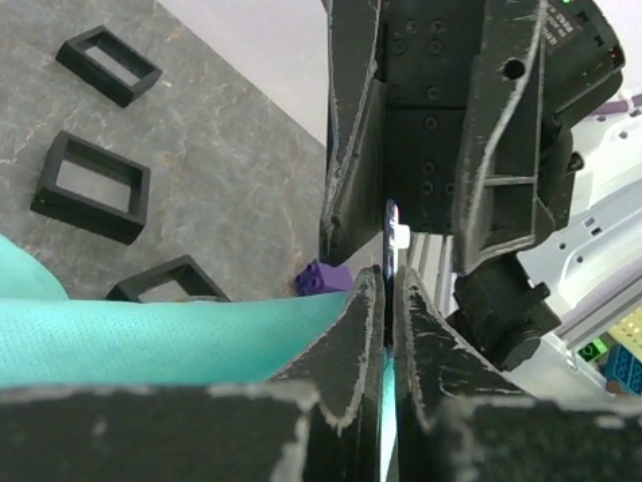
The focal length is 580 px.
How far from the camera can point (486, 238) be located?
19.1 centimetres

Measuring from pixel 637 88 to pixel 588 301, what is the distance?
51.0 centimetres

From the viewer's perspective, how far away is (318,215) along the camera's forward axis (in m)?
0.640

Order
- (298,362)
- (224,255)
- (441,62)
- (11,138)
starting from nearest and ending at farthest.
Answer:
(298,362)
(441,62)
(11,138)
(224,255)

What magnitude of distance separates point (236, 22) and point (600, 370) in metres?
0.720

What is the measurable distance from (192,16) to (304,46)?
0.485ft

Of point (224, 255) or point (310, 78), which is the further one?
point (310, 78)

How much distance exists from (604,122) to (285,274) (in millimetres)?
299

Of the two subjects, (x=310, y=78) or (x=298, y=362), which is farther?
(x=310, y=78)

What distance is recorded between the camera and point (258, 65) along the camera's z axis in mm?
764

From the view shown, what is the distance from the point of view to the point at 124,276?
0.419 m

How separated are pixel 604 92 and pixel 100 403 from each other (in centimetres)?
32.2

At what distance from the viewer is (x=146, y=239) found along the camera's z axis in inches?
17.84

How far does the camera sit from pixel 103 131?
1.654 feet

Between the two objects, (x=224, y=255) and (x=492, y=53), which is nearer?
(x=492, y=53)

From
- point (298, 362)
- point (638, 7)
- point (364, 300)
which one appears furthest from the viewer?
point (638, 7)

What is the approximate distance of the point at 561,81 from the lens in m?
0.275

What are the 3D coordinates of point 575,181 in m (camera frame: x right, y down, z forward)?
(0.157, -0.037, 0.342)

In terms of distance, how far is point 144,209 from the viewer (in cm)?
44.6

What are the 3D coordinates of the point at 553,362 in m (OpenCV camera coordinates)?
(0.311, 0.163, 0.753)

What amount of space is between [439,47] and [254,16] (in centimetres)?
57.6

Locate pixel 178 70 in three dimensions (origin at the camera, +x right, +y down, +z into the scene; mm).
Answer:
(-153, -187, 653)

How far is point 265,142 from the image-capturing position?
0.670 m
